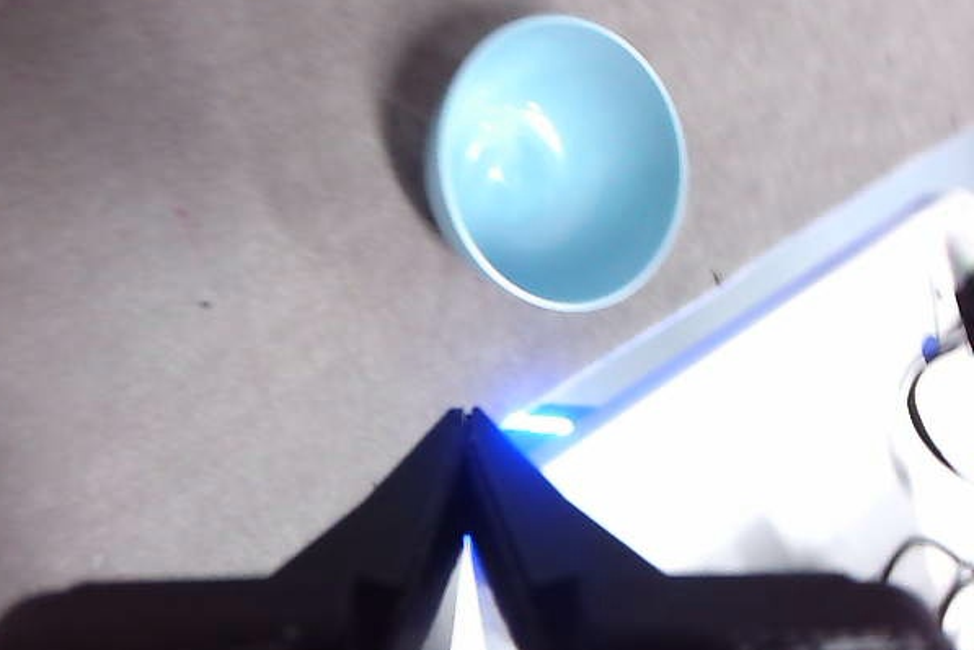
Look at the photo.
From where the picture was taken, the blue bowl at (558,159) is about 14 inches away.
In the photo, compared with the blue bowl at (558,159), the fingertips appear lower.
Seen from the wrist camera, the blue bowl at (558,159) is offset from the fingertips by 2 inches right.
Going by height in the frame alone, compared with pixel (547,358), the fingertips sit lower.
